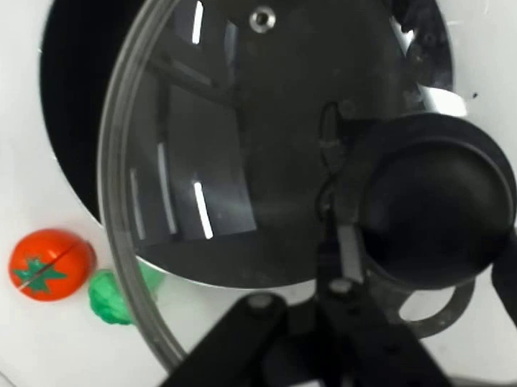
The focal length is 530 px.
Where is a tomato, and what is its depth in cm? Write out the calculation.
Pixel: (50, 264)
Opposite edges: (23, 236), (77, 290)
Apparent size = √((77 − 23)² + (290 − 236)²) = 76 px
Actual size ≈ 5.8 cm
Depth = focal length × actual size ÷ apparent size = 530 × 5.8 ÷ 76 = 40.4 cm
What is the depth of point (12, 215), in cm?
43.2
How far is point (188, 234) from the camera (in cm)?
22.3
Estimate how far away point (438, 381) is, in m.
0.09
